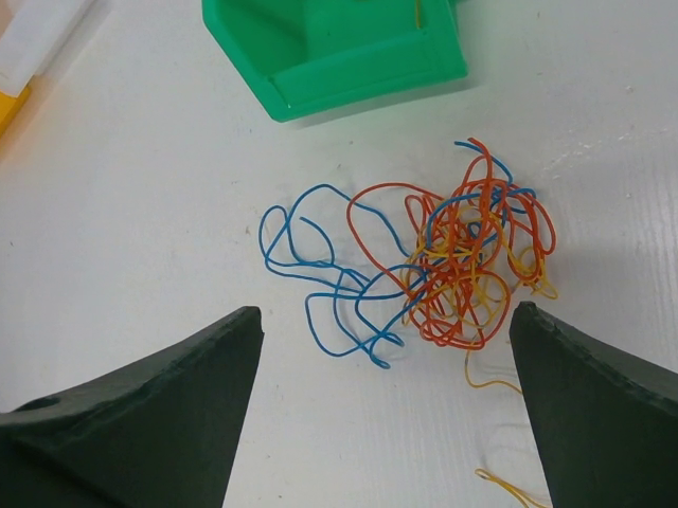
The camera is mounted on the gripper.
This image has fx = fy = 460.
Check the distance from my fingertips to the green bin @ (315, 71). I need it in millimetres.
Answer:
159
